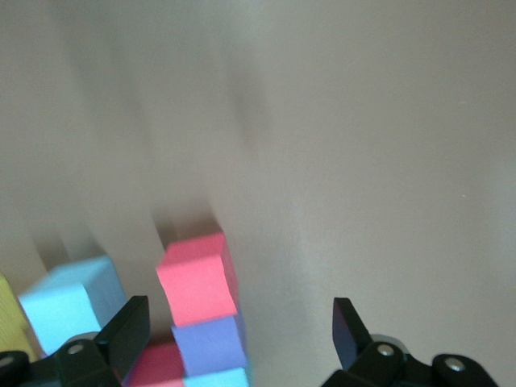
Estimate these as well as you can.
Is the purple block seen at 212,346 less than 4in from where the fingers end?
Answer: No
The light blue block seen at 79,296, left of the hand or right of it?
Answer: Left
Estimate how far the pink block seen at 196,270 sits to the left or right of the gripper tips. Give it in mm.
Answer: 46mm left
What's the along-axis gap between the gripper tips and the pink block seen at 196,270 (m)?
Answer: Approx. 0.110m
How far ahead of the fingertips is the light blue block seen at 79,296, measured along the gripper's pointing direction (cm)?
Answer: Approx. 10.9cm
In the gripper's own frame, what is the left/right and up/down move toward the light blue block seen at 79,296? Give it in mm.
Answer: 151mm left / 36mm down
